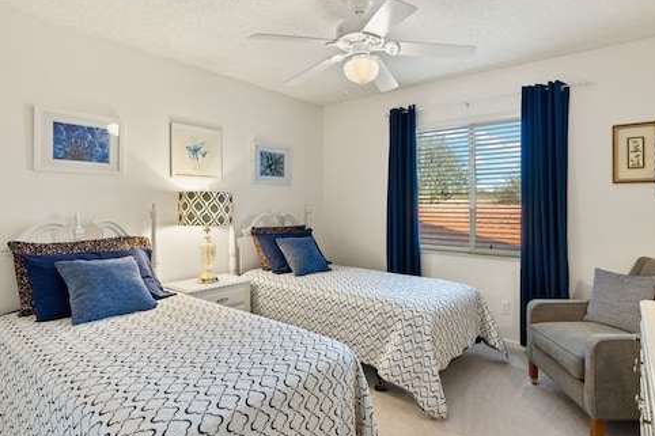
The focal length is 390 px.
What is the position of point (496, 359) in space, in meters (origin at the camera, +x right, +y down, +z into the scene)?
(1.44, 1.20, 3.27)

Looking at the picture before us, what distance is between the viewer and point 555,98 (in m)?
3.08

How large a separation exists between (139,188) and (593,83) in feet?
12.1

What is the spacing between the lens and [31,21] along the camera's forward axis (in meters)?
2.69

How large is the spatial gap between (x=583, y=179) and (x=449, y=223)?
1.25 metres

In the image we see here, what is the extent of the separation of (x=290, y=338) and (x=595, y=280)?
231 centimetres

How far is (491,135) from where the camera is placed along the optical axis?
11.7ft

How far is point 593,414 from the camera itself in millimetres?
2030

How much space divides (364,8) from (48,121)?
7.24 ft

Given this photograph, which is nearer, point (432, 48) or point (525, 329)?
point (432, 48)

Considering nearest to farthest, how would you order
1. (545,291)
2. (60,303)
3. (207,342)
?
(207,342) < (60,303) < (545,291)

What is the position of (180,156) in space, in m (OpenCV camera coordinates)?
(-1.25, -0.53, 3.48)

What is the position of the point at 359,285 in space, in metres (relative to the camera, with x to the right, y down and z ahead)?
(0.27, 0.54, 3.16)

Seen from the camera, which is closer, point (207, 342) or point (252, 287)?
point (207, 342)

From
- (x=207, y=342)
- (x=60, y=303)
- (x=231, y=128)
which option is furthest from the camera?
(x=231, y=128)

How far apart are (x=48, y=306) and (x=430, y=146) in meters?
3.31

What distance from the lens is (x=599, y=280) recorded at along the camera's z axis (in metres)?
2.72

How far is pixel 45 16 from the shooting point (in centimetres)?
268

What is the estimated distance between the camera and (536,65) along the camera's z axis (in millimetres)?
3219

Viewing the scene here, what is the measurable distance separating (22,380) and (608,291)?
3386 mm

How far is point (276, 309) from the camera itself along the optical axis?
332 centimetres

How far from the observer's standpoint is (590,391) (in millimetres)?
2039

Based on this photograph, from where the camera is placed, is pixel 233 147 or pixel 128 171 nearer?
pixel 128 171
